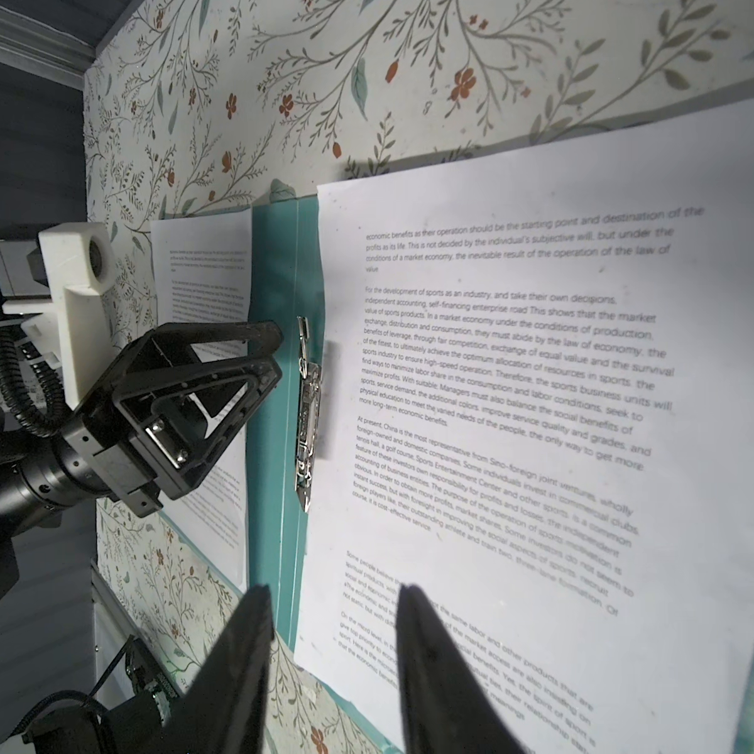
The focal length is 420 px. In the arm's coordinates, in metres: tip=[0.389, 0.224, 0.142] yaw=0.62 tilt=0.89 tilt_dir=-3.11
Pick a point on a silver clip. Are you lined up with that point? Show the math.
Silver clip: pixel (308, 370)
Spot straight below the gripper: (539, 486)
Error right in the picture ≈ -0.137 m
Error up in the picture ≈ 0.045 m
Picture right, in the arm's axes = (cos(yaw), sin(yaw)) = (cos(0.62), sin(0.62)) = (0.814, 0.581)
Picture up, in the arm's axes = (-sin(yaw), cos(yaw)) = (-0.581, 0.814)
Move = error right × picture right + error up × picture up = -0.137 × (0.814, 0.581) + 0.045 × (-0.581, 0.814) = (-0.138, -0.043) m
New position = tip + move = (0.389, 0.224) + (-0.138, -0.043) = (0.251, 0.181) m
Distance to move = √((-0.138)² + (-0.043)²) = 0.145 m
Lined up (within 0.02 m)? 0.145 ≥ 0.02, so no
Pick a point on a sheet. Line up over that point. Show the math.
Sheet: pixel (576, 294)
Spot straight below the gripper: (539, 486)
Error right in the picture ≈ 0.016 m
Error up in the picture ≈ 0.076 m
Picture right, in the arm's axes = (cos(yaw), sin(yaw)) = (cos(0.62), sin(0.62)) = (0.814, 0.581)
Picture up, in the arm's axes = (-sin(yaw), cos(yaw)) = (-0.581, 0.814)
Move = error right × picture right + error up × picture up = 0.016 × (0.814, 0.581) + 0.076 × (-0.581, 0.814) = (-0.031, 0.071) m
New position = tip + move = (0.389, 0.224) + (-0.031, 0.071) = (0.358, 0.295) m
Distance to move = √((-0.031)² + 0.071²) = 0.077 m
Lined up already (within 0.02 m)? 0.077 ≥ 0.02, so no
